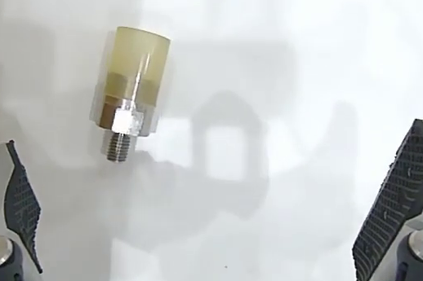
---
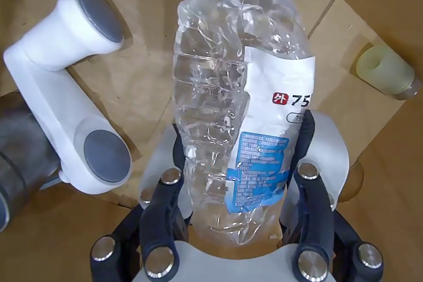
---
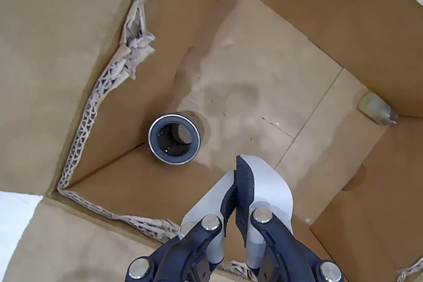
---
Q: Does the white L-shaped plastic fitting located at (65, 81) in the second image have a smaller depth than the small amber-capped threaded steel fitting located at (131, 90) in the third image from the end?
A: yes
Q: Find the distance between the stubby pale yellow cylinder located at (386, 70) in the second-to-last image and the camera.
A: 138 mm
